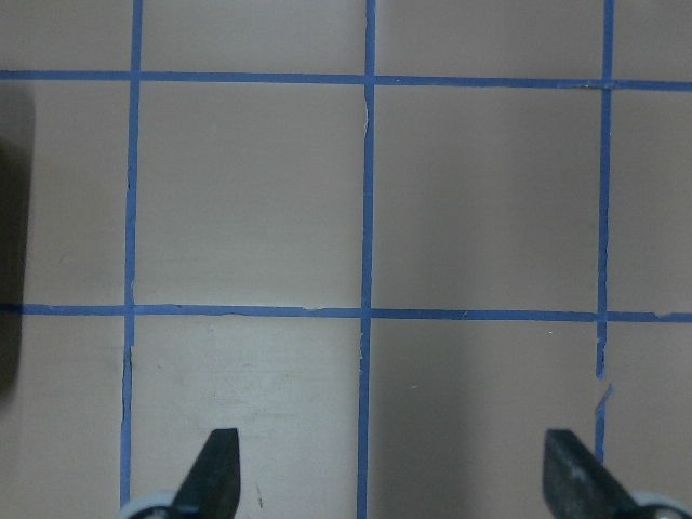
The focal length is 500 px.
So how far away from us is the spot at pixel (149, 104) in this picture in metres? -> approx. 0.510 metres
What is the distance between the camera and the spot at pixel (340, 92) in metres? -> approx. 0.510 metres
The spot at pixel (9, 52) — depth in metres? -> approx. 0.509 metres
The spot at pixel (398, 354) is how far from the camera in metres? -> approx. 0.507 metres
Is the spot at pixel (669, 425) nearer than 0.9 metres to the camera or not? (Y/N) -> Y
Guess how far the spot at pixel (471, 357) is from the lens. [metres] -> approx. 0.507 metres
